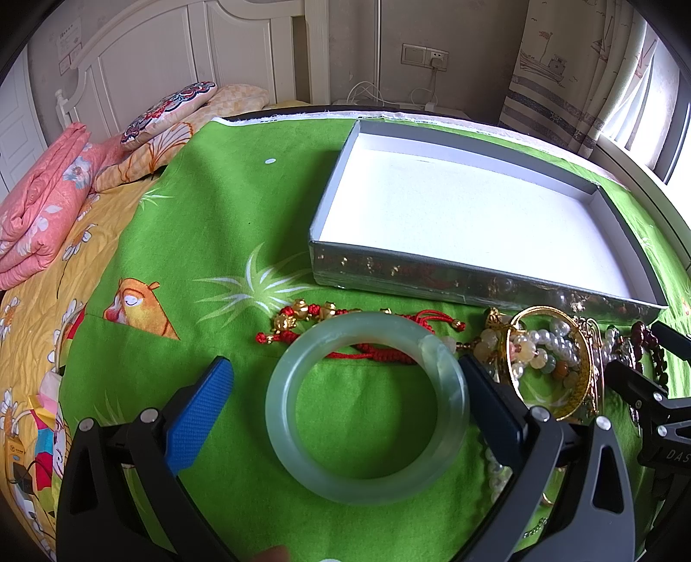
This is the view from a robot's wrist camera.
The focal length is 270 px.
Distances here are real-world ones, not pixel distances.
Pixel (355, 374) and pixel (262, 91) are 1032 millimeters apart.
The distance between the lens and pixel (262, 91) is 755 millimeters.
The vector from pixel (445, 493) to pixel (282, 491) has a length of 67 millimeters.
